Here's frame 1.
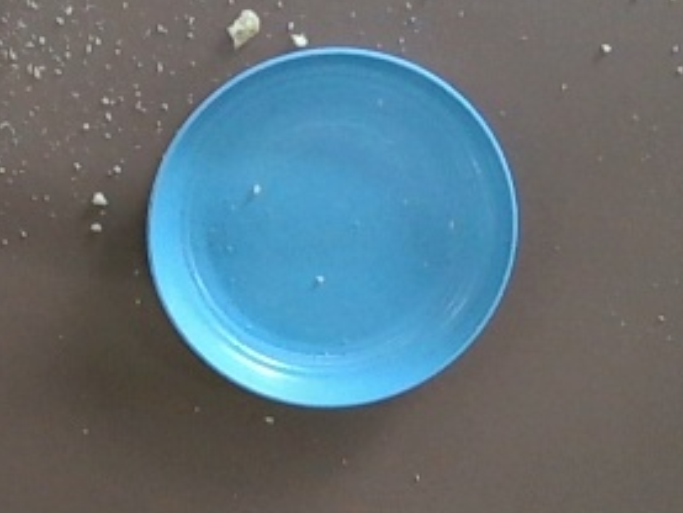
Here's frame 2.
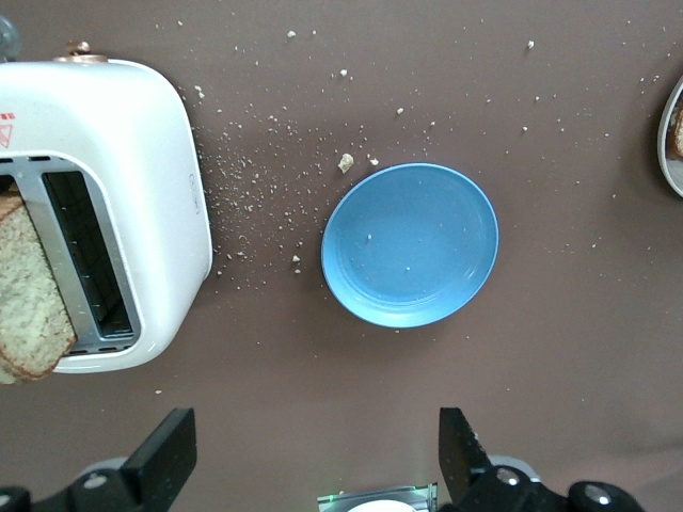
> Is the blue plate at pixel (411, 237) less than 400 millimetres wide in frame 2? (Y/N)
Y
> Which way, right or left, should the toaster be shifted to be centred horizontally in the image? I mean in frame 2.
right
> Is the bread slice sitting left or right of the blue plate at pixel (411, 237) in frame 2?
left
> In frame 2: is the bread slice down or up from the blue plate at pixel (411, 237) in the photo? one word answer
down
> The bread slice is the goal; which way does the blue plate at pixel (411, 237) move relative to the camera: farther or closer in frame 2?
closer
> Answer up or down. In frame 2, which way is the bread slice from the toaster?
down
